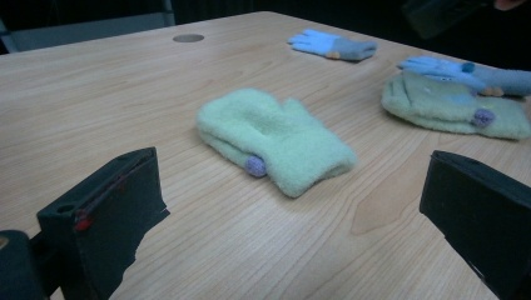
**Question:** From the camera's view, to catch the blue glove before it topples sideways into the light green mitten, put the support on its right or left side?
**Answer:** left

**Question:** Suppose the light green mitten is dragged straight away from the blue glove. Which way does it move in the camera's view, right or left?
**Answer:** left

